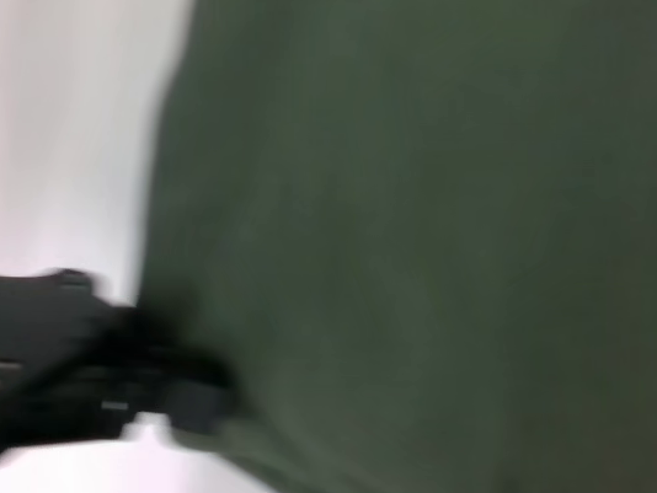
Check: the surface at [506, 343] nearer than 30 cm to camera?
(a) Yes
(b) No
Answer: (a)
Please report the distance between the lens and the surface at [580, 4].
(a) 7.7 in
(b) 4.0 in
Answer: (a)
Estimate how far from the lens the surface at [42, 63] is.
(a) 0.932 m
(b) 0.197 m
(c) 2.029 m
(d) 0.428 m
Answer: (d)
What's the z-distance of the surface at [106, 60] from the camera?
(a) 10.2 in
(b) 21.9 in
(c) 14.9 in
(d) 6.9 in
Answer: (c)
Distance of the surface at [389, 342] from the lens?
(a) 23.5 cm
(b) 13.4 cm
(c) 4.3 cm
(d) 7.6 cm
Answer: (a)
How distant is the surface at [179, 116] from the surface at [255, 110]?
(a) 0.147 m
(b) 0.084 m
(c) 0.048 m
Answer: (c)
